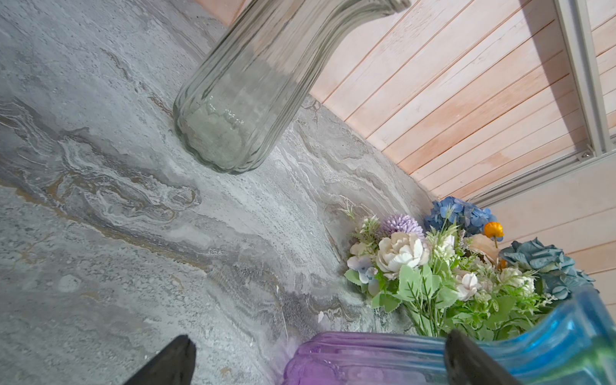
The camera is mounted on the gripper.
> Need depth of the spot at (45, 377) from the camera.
14.3 centimeters.
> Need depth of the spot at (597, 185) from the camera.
60.4 centimeters.
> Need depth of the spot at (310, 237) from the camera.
32.2 centimeters.
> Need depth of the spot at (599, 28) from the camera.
43.3 centimeters.
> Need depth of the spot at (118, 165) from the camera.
21.5 centimeters.
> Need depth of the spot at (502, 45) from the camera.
45.7 centimeters.
